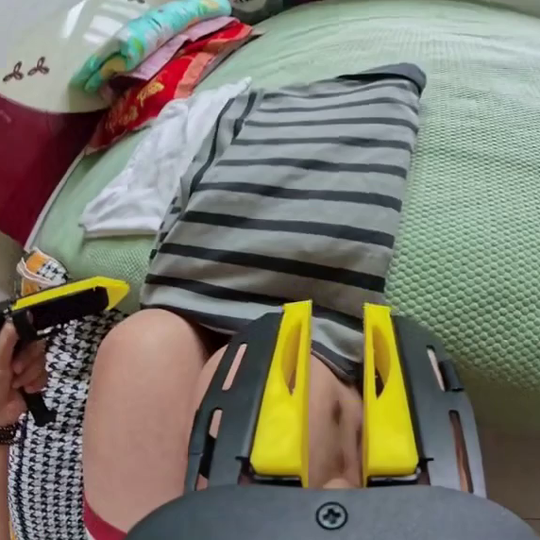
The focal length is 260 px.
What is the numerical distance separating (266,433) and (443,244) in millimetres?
196

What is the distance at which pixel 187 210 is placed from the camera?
281 millimetres

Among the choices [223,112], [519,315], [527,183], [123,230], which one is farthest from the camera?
[123,230]

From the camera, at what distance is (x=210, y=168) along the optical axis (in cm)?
30.2

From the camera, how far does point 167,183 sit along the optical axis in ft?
1.36

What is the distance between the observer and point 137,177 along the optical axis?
489mm

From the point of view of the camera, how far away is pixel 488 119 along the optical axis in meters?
0.23

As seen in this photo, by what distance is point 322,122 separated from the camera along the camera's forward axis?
0.28 m

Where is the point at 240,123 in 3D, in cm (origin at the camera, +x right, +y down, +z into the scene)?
(-4.6, -18.7, 32.3)

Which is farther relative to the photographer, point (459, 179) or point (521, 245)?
point (459, 179)

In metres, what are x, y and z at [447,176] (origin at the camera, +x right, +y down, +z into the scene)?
(0.167, -0.102, 0.217)

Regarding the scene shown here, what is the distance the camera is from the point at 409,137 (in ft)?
0.73

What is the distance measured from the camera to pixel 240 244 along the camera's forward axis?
246 millimetres

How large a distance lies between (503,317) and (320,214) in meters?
0.17

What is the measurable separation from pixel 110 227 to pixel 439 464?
531 mm

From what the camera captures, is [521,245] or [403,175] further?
[403,175]

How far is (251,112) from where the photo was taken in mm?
332

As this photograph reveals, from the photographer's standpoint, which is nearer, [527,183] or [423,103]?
[527,183]

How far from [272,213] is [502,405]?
0.873 feet

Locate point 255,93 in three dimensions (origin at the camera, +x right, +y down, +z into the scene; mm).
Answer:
(-35, -259, 357)

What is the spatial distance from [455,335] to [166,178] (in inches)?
17.75

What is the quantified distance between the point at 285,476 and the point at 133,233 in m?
0.43

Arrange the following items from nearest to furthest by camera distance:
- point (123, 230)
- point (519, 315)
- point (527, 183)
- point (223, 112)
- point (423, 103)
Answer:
point (519, 315), point (527, 183), point (423, 103), point (223, 112), point (123, 230)
